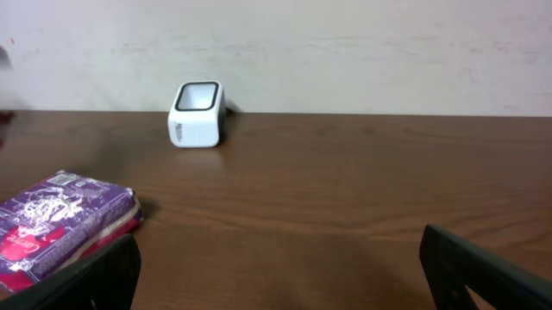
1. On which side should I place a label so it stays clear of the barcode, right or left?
right
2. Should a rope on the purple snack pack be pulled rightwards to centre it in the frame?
yes
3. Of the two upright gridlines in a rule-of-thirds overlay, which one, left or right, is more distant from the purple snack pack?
right
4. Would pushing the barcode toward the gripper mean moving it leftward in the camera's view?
no
